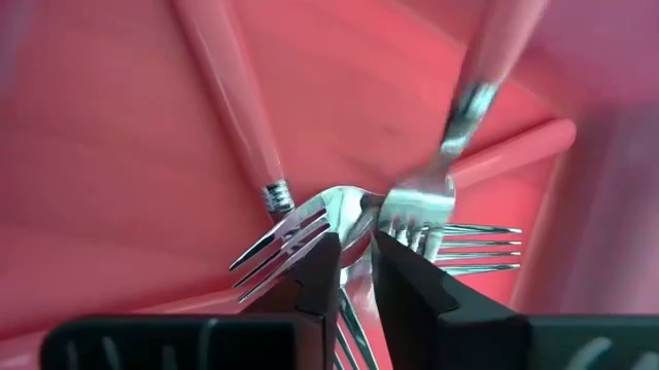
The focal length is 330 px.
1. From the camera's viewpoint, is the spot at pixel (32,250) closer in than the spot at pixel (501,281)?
yes
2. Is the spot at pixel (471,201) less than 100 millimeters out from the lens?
no
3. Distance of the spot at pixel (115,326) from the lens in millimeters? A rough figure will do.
34 millimeters
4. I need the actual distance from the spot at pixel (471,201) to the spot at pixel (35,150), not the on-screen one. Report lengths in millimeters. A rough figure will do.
172 millimeters
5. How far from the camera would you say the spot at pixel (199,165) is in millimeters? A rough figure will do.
113 millimeters
